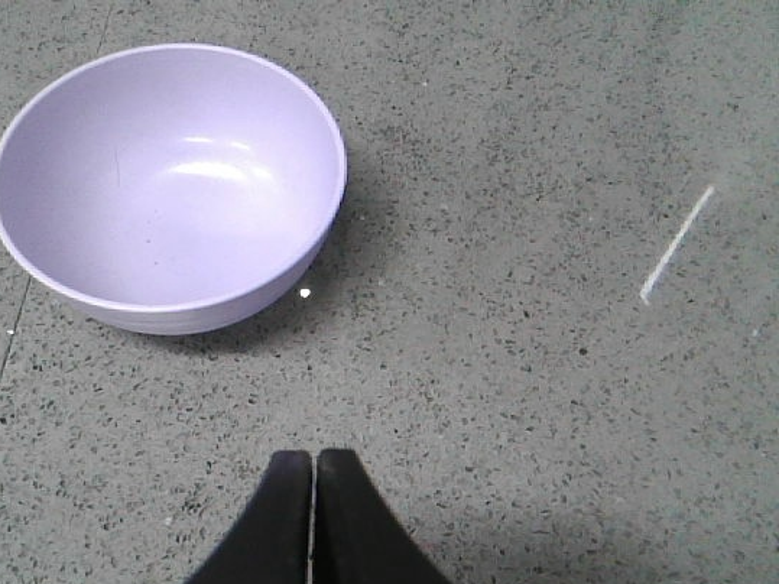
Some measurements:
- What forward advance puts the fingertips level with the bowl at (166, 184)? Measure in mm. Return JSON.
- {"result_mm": 224}
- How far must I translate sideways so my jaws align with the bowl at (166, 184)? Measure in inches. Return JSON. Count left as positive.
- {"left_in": 2.5}
